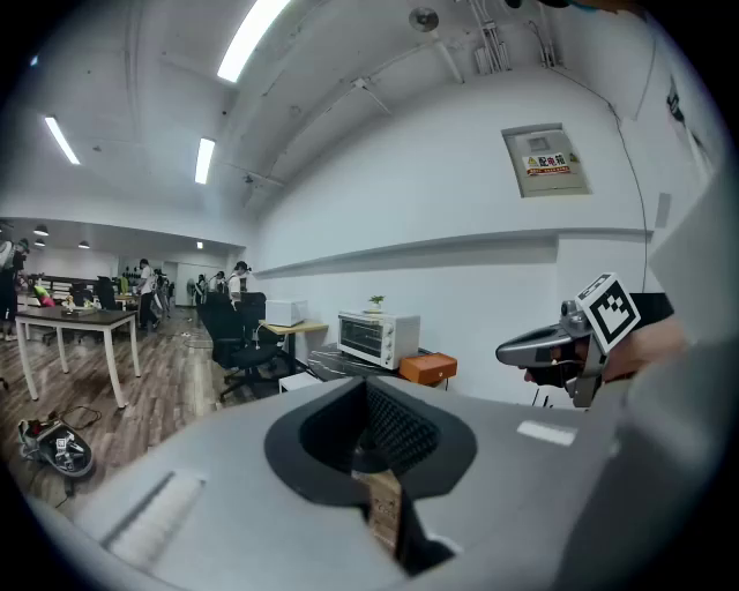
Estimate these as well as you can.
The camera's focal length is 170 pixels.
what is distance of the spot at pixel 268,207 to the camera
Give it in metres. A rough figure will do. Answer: Somewhere near 3.5 m.
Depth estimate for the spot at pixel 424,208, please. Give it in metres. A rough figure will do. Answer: Somewhere near 1.1 m.
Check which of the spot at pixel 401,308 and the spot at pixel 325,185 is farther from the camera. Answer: The spot at pixel 325,185 is the farther one.
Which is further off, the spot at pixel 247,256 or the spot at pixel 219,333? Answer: The spot at pixel 247,256 is farther.
